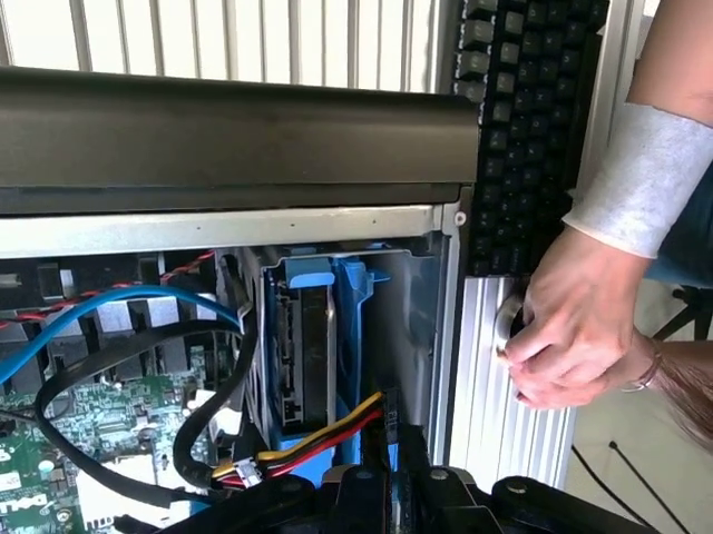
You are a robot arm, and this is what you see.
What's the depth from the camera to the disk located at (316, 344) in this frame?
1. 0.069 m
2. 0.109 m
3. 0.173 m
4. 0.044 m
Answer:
3.
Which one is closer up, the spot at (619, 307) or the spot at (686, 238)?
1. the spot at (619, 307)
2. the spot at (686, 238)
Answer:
1.
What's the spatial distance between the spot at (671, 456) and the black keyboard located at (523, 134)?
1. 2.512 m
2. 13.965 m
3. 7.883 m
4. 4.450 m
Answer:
1.
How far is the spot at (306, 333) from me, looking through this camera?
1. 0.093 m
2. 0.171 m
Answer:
2.
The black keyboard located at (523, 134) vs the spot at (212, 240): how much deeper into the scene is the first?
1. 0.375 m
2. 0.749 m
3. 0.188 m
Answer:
3.
